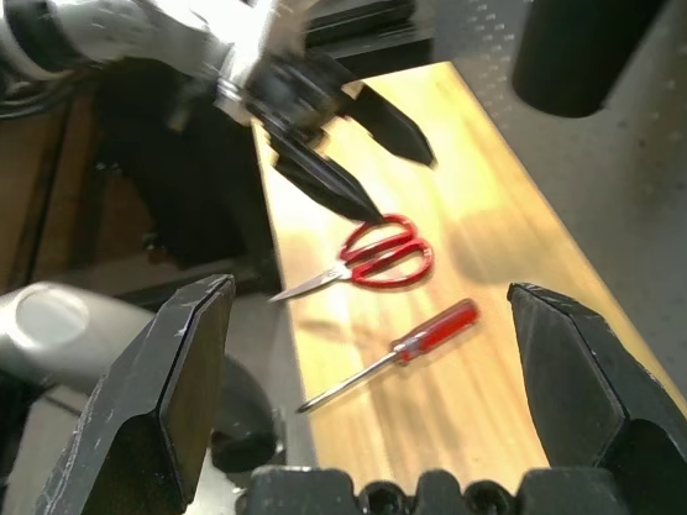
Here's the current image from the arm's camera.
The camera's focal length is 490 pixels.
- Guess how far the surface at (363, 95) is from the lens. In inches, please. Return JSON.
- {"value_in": 13.7}
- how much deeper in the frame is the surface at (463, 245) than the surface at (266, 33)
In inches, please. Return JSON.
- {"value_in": 7.4}
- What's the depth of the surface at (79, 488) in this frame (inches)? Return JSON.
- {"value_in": 2.5}
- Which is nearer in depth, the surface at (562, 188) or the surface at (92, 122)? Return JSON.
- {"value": "surface at (562, 188)"}
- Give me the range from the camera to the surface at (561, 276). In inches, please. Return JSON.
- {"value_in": 18.4}
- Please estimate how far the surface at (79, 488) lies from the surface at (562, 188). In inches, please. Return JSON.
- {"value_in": 19.9}
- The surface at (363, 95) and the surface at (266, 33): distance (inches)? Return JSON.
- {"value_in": 3.1}
